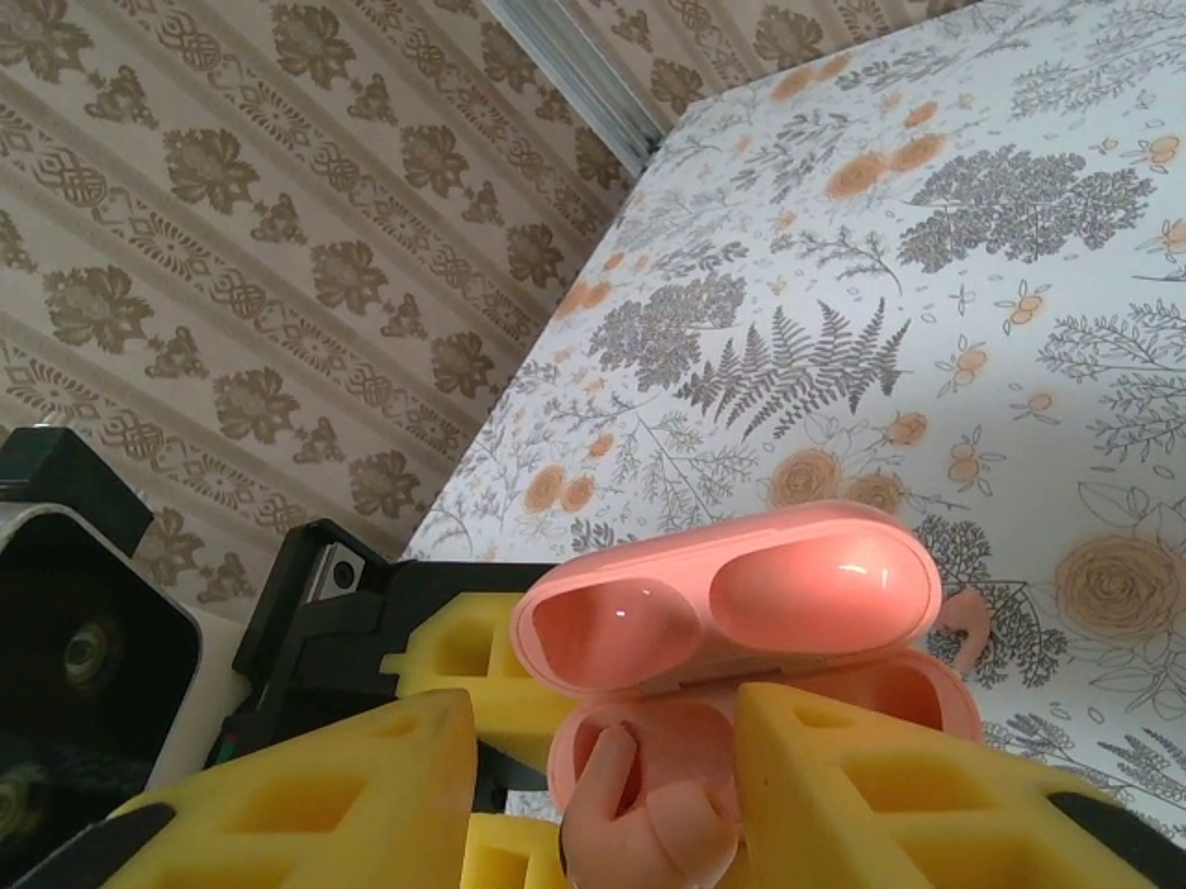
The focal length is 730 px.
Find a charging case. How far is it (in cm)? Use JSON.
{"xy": [808, 597], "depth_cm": 9.8}
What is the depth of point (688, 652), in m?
0.100
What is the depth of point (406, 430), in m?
0.704
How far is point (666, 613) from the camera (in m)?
0.101
